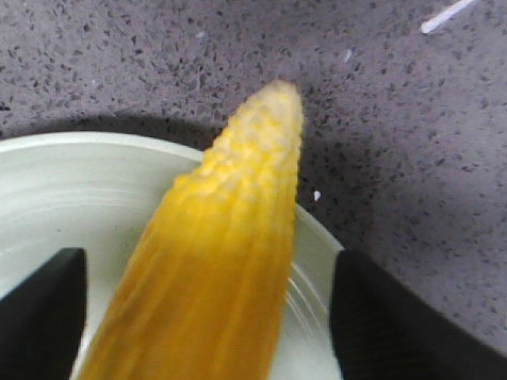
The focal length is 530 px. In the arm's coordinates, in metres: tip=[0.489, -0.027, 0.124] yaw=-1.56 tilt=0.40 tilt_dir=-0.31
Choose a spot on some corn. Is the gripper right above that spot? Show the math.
Corn: at (179, 357)
Going straight down, the gripper lands at: (215, 288)
Error right in the picture ≈ -0.009 m
Error up in the picture ≈ -0.011 m
Picture right, in the arm's axes = (cos(yaw), sin(yaw)) = (cos(-1.56), sin(-1.56)) = (0.011, -1.000)
Picture up, in the arm's axes = (-sin(yaw), cos(yaw)) = (1.000, 0.011)
Move = error right × picture right + error up × picture up = -0.009 × (0.011, -1.000) + (-0.011) × (1.000, 0.011) = (-0.011, 0.009) m
New position = tip + move = (0.489, -0.027) + (-0.011, 0.009) = (0.478, -0.018) m
Length of the move = √((-0.011)² + 0.009²) = 0.014 m
Lined up (within 0.02 m)? 0.014 < 0.02, so yes
